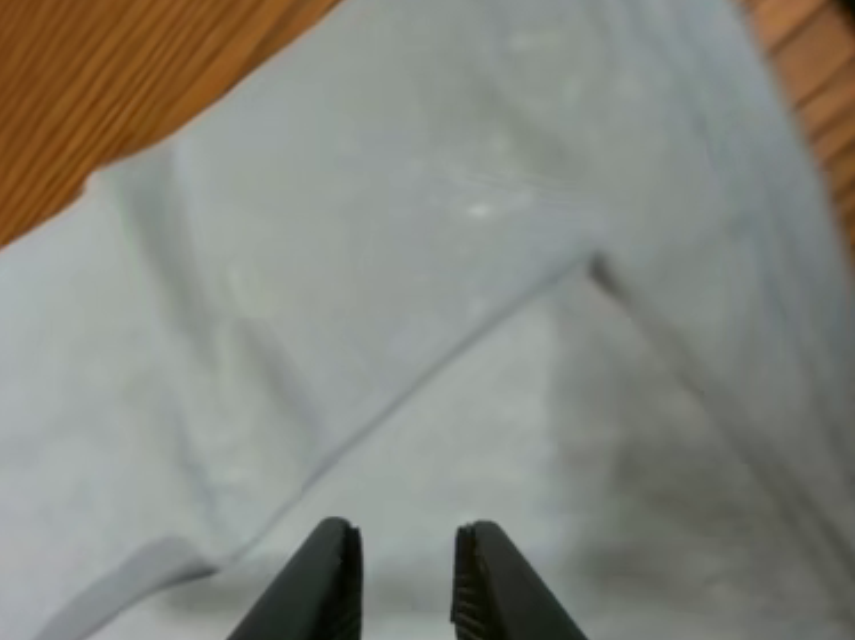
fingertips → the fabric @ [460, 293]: 80 millimeters.
